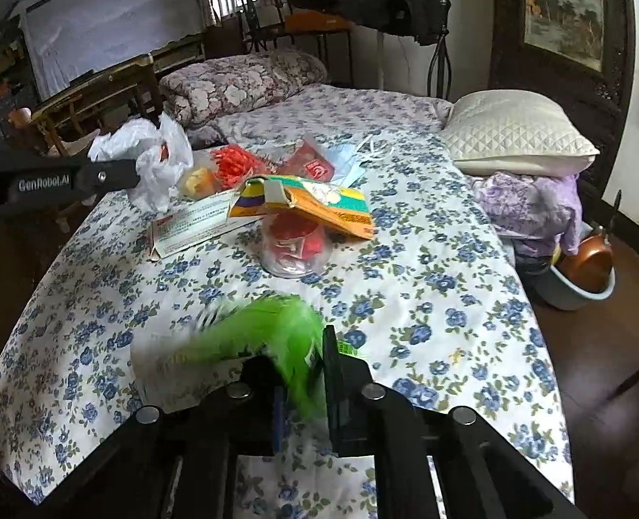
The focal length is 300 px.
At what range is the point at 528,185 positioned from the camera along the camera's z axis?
395 millimetres

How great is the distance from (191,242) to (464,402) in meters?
0.24

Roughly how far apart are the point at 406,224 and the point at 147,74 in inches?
78.39

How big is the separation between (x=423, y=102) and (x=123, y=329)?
1.21 meters

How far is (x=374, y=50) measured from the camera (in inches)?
51.73

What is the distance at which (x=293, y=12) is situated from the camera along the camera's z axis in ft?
4.81

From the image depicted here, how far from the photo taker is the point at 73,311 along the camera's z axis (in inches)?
7.98

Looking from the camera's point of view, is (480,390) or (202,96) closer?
(480,390)

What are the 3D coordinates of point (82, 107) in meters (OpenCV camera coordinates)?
(-1.439, -0.942, 1.194)

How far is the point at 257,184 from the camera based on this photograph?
17.4cm

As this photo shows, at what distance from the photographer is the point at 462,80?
3.530 feet

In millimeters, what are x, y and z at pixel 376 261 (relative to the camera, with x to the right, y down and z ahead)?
(42, 1, 217)

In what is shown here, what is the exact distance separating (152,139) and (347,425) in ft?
0.55

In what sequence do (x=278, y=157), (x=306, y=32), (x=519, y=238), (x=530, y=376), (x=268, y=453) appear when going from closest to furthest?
1. (x=268, y=453)
2. (x=530, y=376)
3. (x=278, y=157)
4. (x=519, y=238)
5. (x=306, y=32)

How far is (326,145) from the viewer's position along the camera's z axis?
0.37 metres

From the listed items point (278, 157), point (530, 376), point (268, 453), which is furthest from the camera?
point (278, 157)

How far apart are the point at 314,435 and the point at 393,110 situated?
1141 millimetres

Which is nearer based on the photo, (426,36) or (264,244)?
(264,244)

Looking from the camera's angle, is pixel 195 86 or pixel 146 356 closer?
pixel 146 356

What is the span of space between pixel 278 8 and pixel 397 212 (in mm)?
2241

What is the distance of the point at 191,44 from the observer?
8.072ft

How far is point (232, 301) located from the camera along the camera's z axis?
0.20 metres

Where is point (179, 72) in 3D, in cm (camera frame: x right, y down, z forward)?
(-67.7, -92.7, 113.0)
